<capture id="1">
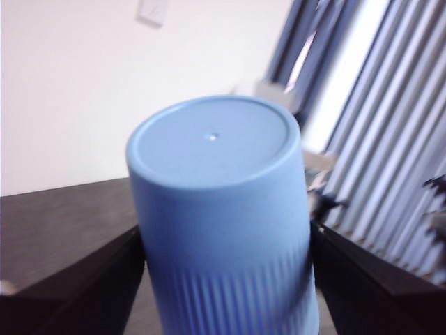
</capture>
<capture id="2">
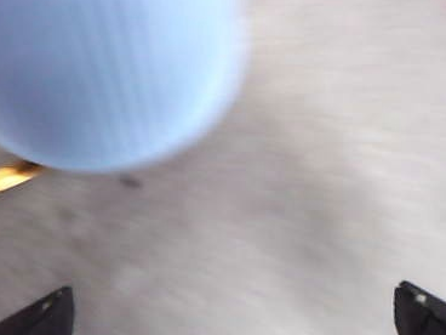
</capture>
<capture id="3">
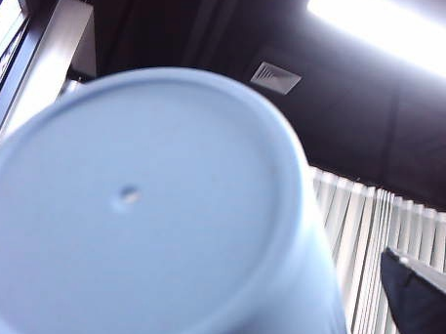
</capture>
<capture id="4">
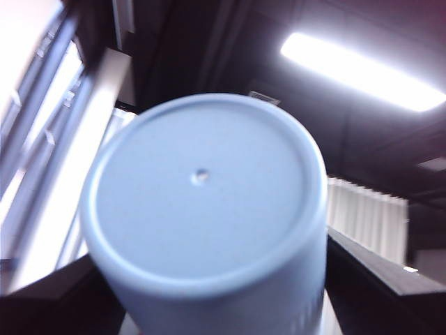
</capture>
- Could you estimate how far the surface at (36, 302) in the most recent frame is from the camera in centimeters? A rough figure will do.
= 7
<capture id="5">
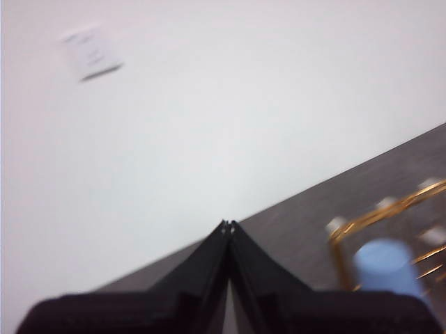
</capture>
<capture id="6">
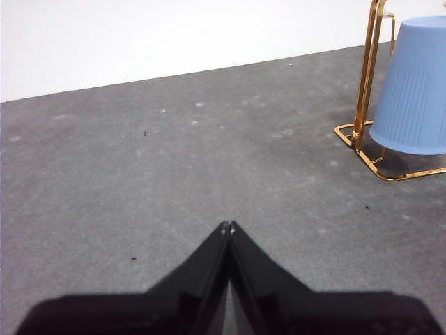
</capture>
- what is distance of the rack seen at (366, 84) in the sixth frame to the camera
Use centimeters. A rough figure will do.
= 35
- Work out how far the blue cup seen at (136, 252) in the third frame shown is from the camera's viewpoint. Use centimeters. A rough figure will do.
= 7
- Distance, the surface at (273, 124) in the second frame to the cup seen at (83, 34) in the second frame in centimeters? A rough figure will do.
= 12
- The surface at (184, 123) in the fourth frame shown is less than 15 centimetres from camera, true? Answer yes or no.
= yes
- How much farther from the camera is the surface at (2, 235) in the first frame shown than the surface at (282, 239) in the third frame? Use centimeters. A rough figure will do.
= 54
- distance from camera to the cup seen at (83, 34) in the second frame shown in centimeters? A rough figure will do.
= 11
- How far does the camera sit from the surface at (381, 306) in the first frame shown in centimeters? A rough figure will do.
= 8
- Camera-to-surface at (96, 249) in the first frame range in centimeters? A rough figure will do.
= 68
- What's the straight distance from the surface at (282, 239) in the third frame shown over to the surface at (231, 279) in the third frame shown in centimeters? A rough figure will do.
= 1
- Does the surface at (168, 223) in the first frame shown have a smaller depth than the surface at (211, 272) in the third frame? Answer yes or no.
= no
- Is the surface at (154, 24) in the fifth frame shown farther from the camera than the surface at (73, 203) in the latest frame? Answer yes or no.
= yes
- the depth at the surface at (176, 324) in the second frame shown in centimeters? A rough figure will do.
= 19
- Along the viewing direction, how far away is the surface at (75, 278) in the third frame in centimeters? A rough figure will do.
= 7
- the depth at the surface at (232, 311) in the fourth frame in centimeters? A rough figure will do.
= 7
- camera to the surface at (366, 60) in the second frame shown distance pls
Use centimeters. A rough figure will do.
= 24
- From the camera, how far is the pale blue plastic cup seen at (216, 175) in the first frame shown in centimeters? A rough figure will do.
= 8
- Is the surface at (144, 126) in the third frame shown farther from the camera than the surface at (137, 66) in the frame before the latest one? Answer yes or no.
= no
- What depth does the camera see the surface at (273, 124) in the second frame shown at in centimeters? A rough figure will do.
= 22
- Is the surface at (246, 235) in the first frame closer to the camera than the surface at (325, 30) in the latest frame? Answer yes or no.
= yes
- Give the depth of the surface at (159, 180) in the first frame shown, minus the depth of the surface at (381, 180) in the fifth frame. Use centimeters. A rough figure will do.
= -70
